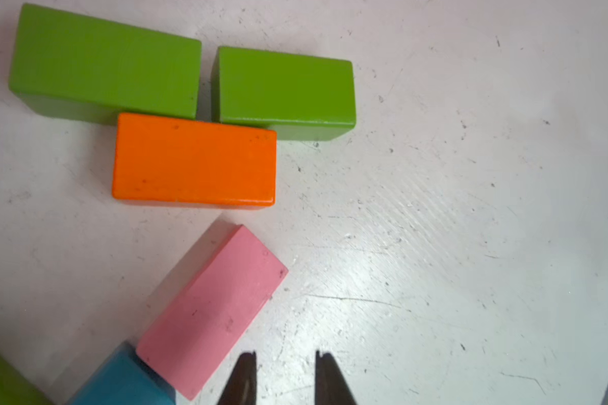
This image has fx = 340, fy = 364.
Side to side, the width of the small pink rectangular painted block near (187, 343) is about 29 mm.
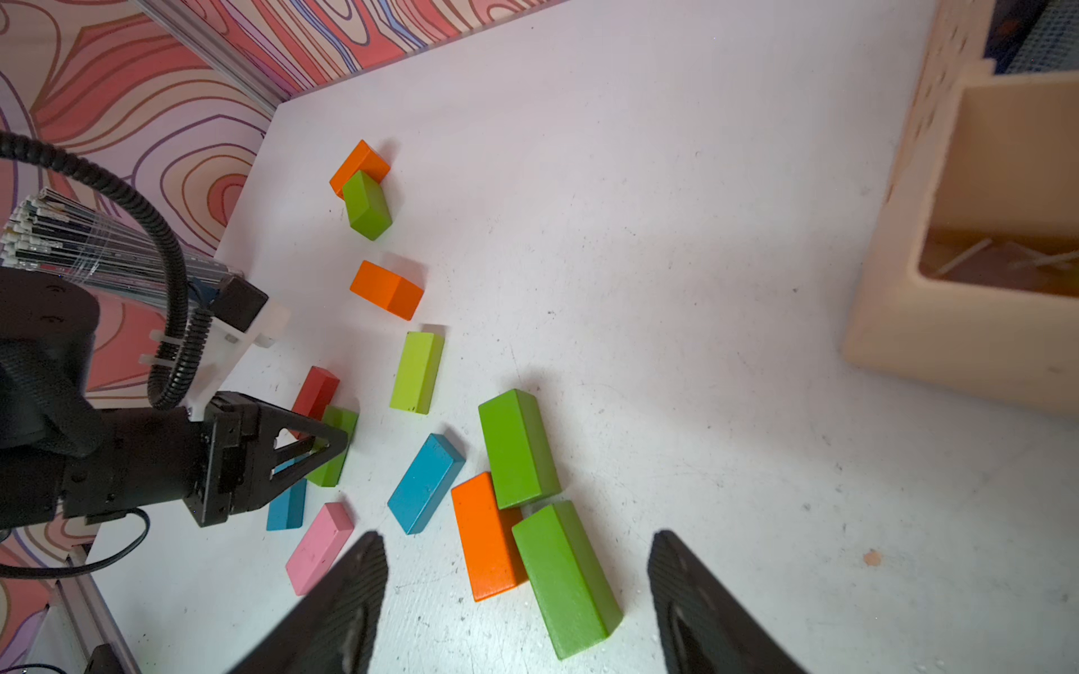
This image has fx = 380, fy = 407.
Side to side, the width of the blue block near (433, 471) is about 33 mm.
